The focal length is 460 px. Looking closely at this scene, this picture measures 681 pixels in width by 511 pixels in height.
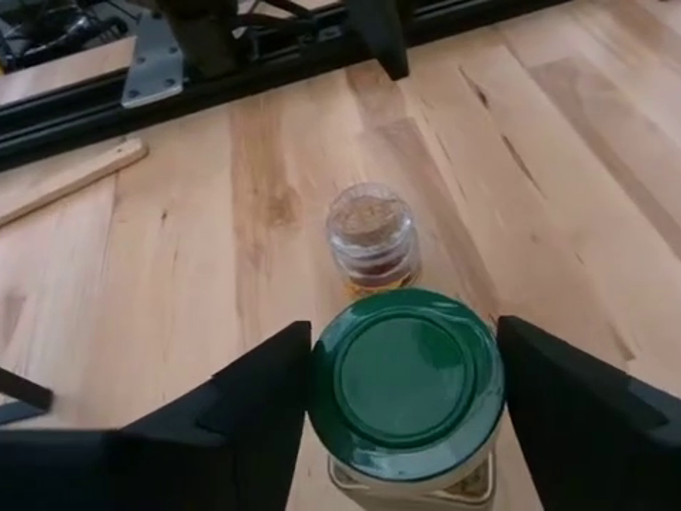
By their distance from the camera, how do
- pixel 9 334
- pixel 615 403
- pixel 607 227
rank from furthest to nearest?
pixel 9 334, pixel 607 227, pixel 615 403

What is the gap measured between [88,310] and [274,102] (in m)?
0.20

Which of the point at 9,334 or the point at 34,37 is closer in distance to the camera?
the point at 9,334

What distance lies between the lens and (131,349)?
10.15 inches

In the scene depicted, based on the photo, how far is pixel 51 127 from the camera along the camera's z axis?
1.279 feet

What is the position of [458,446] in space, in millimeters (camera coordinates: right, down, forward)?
(23, 37, 86)

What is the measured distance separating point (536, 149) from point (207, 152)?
23.3cm

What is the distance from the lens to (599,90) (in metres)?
0.29

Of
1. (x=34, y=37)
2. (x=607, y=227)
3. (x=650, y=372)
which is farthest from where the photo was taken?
(x=34, y=37)

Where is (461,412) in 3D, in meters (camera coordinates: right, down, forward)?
(0.024, 0.031, 0.089)

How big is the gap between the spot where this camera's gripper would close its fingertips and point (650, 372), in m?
0.14

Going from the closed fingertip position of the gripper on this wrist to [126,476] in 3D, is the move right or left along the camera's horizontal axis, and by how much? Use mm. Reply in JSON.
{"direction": "left", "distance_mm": 34}

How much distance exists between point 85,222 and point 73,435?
341 millimetres

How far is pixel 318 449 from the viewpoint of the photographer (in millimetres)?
201

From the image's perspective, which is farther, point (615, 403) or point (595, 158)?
point (595, 158)

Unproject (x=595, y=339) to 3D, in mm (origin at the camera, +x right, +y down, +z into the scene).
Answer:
(114, 38, 198)

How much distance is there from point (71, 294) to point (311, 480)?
198mm

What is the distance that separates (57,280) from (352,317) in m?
0.27

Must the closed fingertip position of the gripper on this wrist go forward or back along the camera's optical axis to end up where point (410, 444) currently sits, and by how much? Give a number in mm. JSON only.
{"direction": "back", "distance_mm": 21}

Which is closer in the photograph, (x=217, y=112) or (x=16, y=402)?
(x=16, y=402)

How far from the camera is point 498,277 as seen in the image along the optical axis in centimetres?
22.9

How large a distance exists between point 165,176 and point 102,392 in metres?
0.16

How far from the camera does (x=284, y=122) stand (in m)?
0.35

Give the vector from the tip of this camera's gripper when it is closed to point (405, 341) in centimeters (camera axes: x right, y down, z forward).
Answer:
(-0.3, -0.2, -0.9)

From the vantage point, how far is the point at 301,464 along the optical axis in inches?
7.81

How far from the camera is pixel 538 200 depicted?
0.25 metres

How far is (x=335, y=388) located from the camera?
9.6 cm
